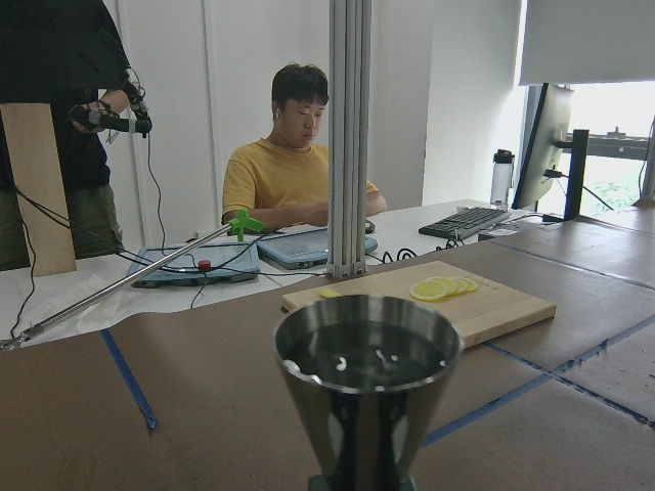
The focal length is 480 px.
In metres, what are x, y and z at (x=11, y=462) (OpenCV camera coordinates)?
(-0.269, 0.183, 0.402)

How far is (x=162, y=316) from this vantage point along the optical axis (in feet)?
2.210

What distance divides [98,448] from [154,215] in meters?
2.240

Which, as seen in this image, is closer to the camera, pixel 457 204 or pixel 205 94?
pixel 457 204

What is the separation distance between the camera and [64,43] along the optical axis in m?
1.032

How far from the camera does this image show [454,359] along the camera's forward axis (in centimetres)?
16.5

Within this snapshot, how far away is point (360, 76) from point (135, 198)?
1997mm

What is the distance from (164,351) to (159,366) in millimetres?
35

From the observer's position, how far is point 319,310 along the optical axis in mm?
195

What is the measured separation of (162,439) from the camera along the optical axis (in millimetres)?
433

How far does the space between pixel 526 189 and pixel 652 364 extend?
0.749 metres

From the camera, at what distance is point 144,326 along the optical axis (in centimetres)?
64.6

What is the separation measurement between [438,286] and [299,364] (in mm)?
573

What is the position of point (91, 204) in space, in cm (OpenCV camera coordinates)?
(-72.8, -13.6, 146.5)

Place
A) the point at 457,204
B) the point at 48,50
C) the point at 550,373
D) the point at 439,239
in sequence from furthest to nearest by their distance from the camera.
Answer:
the point at 457,204, the point at 439,239, the point at 48,50, the point at 550,373

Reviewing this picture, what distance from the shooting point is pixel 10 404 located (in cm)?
47.9

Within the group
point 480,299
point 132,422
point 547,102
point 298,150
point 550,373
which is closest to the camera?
point 132,422

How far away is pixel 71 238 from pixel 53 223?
0.052 metres

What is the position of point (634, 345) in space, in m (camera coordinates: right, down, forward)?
(0.397, 0.126, 0.614)

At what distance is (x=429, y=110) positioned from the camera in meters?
2.584

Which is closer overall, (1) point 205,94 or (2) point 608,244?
(2) point 608,244

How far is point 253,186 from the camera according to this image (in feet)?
5.375

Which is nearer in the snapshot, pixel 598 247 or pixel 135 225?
pixel 598 247
